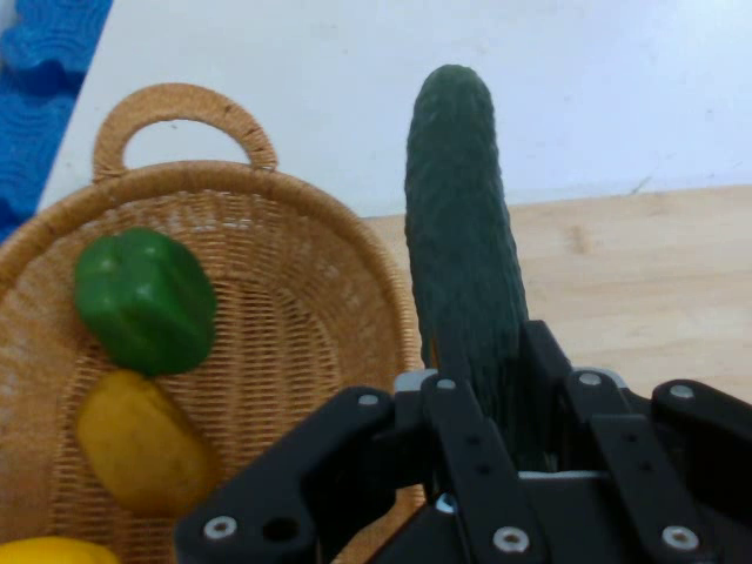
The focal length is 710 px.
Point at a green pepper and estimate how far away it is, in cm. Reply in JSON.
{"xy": [145, 293], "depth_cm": 38.9}
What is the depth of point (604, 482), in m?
0.116
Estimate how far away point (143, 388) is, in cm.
40.0
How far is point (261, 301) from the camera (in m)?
0.473
